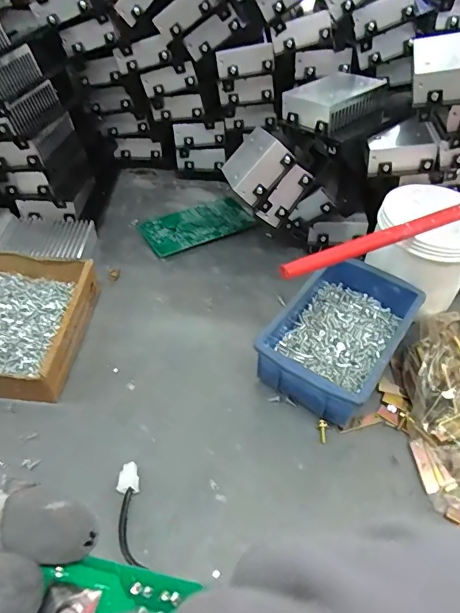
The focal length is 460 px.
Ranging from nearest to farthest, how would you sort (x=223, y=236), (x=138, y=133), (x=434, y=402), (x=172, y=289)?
1. (x=434, y=402)
2. (x=172, y=289)
3. (x=223, y=236)
4. (x=138, y=133)

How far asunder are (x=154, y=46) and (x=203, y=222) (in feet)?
0.636

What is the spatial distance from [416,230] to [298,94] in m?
0.204

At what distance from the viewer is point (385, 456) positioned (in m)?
0.363

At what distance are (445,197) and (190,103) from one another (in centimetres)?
30.0

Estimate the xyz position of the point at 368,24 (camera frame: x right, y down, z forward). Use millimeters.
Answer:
(142, -288, 466)

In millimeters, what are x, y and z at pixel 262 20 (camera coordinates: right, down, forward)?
(33, -292, 466)

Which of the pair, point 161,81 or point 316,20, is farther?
point 161,81

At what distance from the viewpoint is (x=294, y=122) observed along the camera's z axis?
45.6 centimetres

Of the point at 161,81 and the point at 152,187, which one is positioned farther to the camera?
the point at 152,187

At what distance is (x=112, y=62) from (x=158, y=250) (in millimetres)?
217

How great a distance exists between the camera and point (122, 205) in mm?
548

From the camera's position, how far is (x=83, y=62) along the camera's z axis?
507 mm

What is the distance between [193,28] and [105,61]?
107 mm

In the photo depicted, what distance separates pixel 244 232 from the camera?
52.5 cm

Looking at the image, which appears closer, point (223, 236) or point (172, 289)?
point (172, 289)

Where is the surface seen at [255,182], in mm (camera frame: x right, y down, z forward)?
(25, -119, 438)

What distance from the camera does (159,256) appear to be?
1.620 feet

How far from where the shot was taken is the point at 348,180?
50.6cm

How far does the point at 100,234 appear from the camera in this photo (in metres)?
0.504

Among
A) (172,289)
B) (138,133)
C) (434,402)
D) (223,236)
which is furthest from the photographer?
(138,133)

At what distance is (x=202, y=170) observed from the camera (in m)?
0.580

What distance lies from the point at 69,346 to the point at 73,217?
0.177 metres
